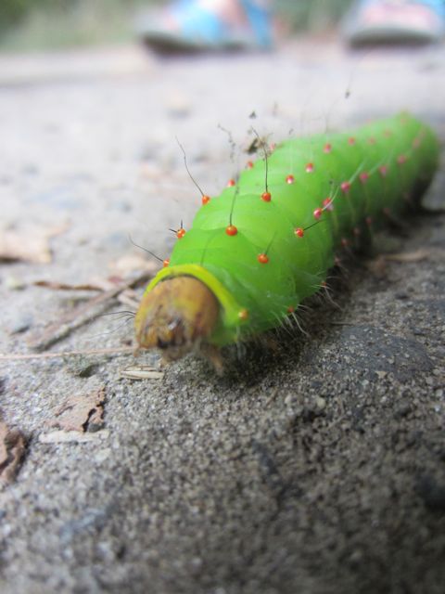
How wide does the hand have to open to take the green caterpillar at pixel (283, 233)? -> About 1.3 centimeters.
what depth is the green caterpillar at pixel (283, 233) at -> About 7.2 centimeters.
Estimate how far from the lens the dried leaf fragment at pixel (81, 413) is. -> About 6.9 centimeters.
